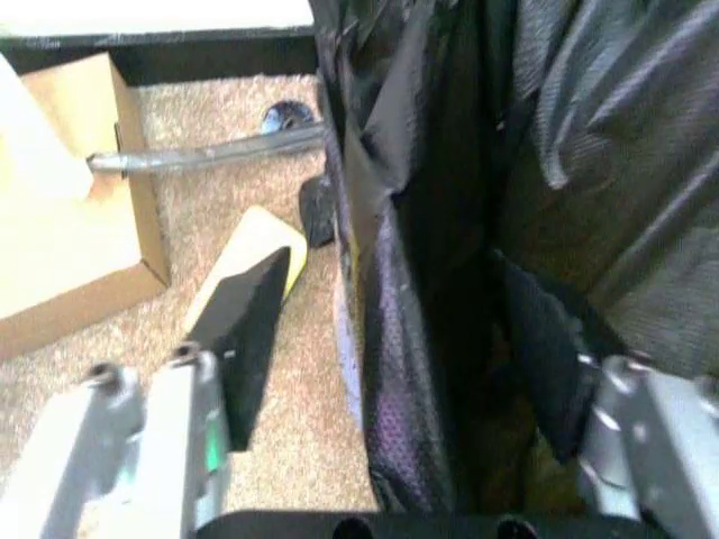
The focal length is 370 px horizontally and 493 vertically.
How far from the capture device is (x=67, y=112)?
33.7 centimetres

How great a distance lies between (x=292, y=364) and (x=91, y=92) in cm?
27.7

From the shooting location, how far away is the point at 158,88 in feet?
1.379

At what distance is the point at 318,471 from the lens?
12.70 inches

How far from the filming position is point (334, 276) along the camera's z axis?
37.8cm

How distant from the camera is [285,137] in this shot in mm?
398

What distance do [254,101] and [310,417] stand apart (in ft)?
0.911

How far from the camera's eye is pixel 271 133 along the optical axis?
15.50 inches

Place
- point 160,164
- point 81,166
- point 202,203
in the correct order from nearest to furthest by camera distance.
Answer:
point 81,166, point 160,164, point 202,203

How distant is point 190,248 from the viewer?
1.218ft

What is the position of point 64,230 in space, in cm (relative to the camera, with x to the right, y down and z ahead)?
(-24.8, -2.6, 30.3)

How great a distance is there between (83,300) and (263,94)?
246 millimetres

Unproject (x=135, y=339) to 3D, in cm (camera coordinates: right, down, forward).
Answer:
(-21.1, 4.8, 34.1)

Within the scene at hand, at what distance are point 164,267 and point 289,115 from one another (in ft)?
0.608

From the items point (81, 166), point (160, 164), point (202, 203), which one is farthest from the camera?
point (202, 203)

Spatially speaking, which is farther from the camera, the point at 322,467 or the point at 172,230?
the point at 172,230

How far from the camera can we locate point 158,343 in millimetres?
343

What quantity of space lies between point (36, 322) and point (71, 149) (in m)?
0.118

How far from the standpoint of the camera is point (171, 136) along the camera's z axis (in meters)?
0.407

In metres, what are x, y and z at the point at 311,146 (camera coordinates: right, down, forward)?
(-0.053, -0.107, 0.412)

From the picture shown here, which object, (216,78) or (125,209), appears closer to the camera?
(125,209)

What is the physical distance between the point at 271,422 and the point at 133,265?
157 millimetres

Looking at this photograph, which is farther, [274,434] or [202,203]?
[202,203]
